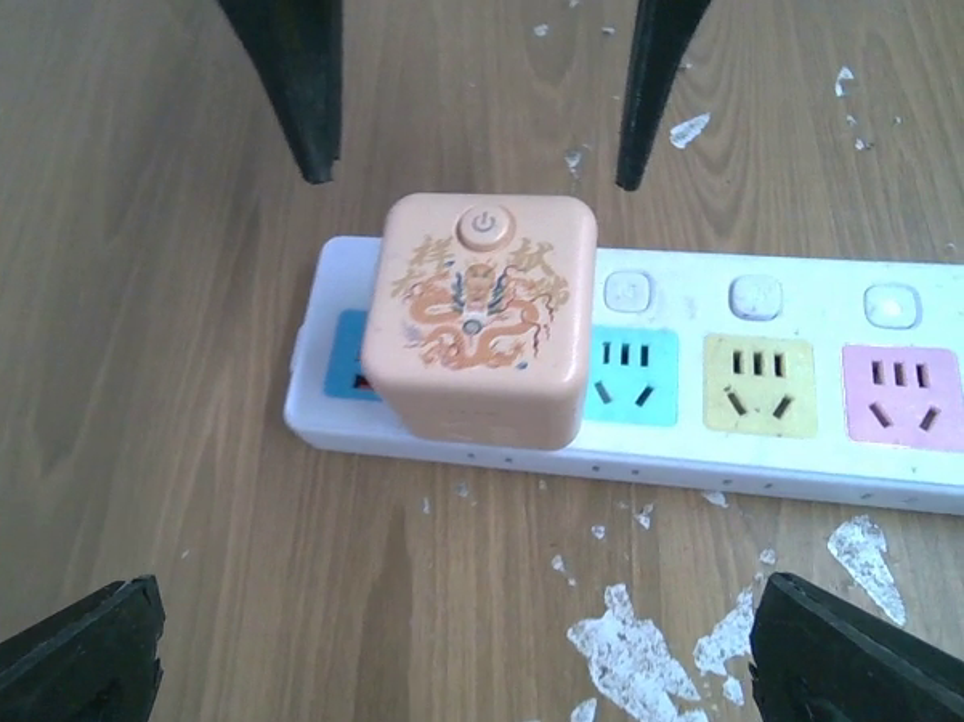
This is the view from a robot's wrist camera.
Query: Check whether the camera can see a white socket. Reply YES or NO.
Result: YES
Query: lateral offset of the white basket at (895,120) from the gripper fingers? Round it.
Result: I don't see any white basket in this image.
